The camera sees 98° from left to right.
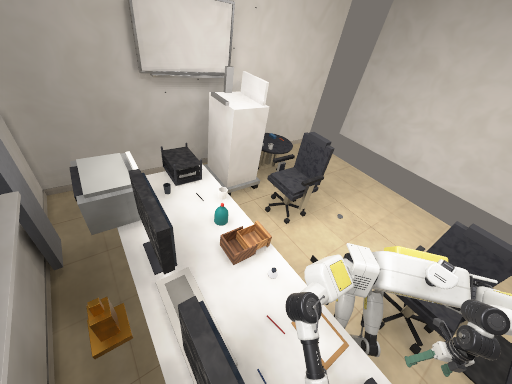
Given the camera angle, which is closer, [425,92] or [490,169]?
[490,169]

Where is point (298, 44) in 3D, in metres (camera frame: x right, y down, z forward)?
(0.661, -2.294, 3.467)

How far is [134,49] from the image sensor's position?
2.347 metres

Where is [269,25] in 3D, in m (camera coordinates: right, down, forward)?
(0.183, -2.263, 3.030)

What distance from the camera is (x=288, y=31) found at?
3243 millimetres

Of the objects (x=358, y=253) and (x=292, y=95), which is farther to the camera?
(x=292, y=95)

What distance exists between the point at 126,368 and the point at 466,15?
610.8 cm

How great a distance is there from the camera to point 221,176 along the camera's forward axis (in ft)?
10.273

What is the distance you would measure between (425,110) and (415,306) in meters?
3.986

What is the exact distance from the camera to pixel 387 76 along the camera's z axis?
4.579 meters

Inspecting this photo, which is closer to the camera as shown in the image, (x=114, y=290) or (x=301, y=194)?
(x=114, y=290)

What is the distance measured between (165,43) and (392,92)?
438.1 cm

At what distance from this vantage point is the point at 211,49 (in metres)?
2.731

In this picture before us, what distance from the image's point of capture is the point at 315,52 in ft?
12.301

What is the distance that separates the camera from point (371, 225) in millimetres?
3149

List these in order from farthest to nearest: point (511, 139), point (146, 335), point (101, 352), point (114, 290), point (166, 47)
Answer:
point (511, 139)
point (166, 47)
point (114, 290)
point (146, 335)
point (101, 352)

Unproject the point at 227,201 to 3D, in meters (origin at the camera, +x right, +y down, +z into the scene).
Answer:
(-0.252, 0.084, 1.968)

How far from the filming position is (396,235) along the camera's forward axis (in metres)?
3.066

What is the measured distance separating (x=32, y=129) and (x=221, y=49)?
222.7 cm

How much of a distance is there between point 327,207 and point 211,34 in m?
2.713

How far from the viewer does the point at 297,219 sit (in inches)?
118.58

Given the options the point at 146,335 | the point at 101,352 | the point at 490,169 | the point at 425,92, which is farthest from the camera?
the point at 425,92

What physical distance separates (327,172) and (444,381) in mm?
3004
